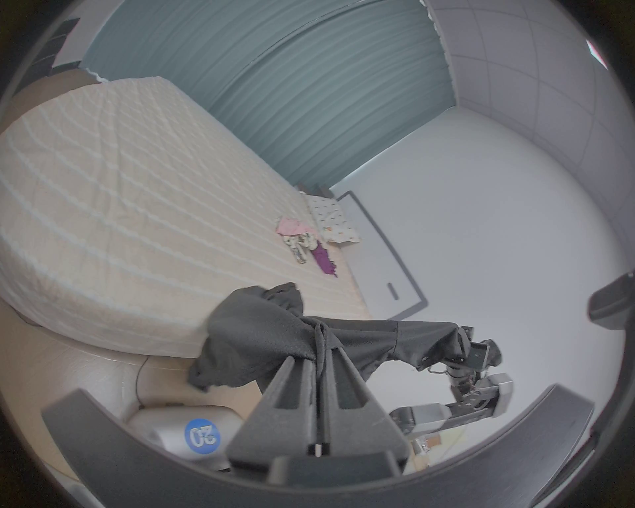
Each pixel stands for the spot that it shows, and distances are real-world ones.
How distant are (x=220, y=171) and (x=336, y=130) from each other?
1495 millimetres

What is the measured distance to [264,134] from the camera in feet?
4.790

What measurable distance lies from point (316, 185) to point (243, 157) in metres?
1.266

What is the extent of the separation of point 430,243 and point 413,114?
5.543 ft

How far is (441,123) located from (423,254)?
1.847m

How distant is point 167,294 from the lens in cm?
26.8

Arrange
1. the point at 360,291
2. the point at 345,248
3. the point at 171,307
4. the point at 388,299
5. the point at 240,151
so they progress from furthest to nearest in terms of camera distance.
1. the point at 345,248
2. the point at 360,291
3. the point at 388,299
4. the point at 240,151
5. the point at 171,307

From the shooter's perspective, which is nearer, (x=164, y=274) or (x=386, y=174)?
(x=164, y=274)

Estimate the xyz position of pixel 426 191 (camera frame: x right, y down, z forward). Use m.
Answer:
(1.041, -0.596, 1.408)

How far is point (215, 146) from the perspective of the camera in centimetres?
75.1

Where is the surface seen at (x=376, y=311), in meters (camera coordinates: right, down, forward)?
(0.466, 0.447, 1.263)

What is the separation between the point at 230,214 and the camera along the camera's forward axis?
58.8cm

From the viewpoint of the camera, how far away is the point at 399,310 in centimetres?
117.0

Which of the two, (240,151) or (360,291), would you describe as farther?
(360,291)

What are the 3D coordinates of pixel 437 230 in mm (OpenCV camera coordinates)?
(989, -198, 1227)

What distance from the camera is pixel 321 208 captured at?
65.96 inches

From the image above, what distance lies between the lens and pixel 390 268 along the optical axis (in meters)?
1.333

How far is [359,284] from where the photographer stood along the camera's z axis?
1.432 meters

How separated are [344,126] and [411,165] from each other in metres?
0.852

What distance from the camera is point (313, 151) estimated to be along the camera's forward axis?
175.8cm

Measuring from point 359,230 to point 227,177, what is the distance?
1262 millimetres

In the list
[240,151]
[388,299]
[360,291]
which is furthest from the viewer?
[360,291]
